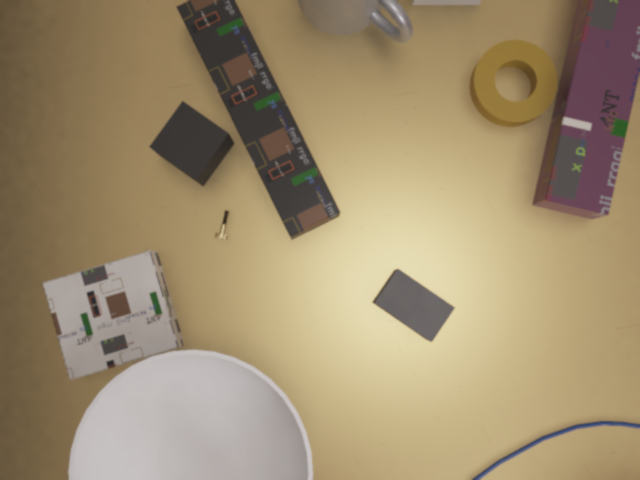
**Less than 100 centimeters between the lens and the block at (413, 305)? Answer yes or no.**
Yes

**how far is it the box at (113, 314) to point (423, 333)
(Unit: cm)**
22.7

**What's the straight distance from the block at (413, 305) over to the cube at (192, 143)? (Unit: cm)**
19.9

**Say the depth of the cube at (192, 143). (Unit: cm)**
60.8

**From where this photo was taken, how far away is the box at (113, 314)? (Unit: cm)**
61.2

